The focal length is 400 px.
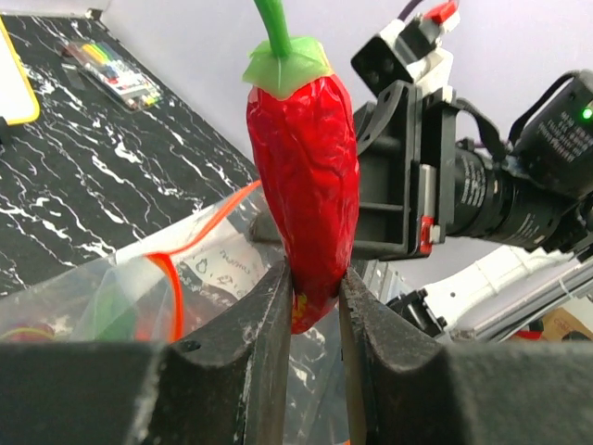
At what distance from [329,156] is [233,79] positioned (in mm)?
765

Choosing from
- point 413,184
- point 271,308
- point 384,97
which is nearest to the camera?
point 271,308

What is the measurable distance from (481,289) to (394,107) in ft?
1.255

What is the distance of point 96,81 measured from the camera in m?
0.662

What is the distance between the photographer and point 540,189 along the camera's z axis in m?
0.251

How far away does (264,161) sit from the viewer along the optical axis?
10.3 cm

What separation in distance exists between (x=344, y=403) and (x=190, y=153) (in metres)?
0.469

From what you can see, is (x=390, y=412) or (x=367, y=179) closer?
(x=390, y=412)

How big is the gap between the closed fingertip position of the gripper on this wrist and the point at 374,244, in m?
0.068

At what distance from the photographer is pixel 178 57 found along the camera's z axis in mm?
822

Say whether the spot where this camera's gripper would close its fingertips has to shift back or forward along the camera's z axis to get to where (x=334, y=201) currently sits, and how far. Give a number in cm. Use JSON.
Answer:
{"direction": "back", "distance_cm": 4.3}

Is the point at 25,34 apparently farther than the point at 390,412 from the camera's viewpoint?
Yes

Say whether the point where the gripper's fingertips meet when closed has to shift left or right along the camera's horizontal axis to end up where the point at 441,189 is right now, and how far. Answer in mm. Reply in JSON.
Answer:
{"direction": "right", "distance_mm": 72}

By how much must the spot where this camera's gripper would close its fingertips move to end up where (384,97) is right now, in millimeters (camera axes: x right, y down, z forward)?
(45, -94, 86)

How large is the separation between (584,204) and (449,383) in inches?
11.70

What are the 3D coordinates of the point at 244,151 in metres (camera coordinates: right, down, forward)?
(-0.104, -0.143, 0.821)

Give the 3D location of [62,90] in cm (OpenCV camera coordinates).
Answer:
(-34.2, -19.4, 60.6)

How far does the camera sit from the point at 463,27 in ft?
2.113

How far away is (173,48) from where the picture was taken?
0.819 meters

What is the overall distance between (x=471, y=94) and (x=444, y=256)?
334 millimetres

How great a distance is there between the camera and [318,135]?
9.4 cm

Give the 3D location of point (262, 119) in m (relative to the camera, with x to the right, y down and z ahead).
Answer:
(-0.008, -0.024, 0.094)

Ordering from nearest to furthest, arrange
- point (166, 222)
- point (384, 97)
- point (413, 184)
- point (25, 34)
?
point (413, 184) → point (384, 97) → point (166, 222) → point (25, 34)

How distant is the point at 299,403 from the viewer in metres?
0.495

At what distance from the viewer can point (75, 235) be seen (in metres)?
0.460

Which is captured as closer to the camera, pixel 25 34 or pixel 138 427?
pixel 138 427

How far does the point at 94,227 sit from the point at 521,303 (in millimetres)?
769
